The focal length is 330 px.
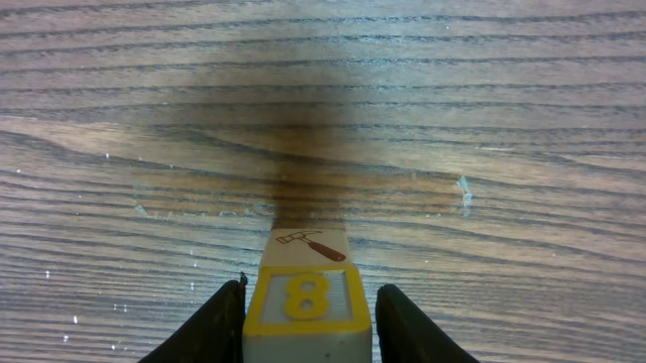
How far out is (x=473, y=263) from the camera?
135 millimetres

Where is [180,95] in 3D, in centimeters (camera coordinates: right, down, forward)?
(-5.1, -3.1, 11.8)

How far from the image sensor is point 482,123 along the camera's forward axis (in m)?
0.12

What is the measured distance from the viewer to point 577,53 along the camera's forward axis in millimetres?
117

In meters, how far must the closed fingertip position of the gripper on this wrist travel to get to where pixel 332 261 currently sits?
0.01

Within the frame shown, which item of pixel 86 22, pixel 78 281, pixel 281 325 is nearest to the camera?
pixel 281 325

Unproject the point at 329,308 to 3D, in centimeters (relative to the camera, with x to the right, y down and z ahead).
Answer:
(0.2, 2.9, 7.4)

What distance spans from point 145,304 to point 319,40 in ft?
0.42

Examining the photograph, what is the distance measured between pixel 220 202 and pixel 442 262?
0.09 m

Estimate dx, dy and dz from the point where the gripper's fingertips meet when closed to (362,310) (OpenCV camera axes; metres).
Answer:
(0.010, -0.006, -0.021)

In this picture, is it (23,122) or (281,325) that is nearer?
(281,325)

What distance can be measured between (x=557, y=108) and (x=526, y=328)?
95 millimetres

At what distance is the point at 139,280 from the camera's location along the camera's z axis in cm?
13.5

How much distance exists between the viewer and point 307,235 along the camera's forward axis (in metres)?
0.12

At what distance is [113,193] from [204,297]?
56mm

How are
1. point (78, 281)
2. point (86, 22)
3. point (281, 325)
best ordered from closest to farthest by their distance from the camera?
point (281, 325) → point (86, 22) → point (78, 281)

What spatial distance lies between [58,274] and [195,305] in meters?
0.06

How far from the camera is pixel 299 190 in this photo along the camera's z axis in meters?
0.13

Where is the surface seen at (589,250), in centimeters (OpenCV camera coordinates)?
(11.2, 2.9, 13.5)

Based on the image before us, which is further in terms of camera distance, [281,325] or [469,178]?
[469,178]

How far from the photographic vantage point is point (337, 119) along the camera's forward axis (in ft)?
0.40

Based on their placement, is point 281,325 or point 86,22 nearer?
point 281,325

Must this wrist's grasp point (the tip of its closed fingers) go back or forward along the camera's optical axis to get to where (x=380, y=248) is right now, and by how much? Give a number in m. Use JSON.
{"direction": "forward", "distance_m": 0.038}

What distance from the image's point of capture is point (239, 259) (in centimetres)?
13.3

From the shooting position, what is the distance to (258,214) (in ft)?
0.42

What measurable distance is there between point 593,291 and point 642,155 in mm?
59

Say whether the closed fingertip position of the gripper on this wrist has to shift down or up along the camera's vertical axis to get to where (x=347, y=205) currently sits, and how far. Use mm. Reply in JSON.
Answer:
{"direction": "up", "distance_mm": 25}
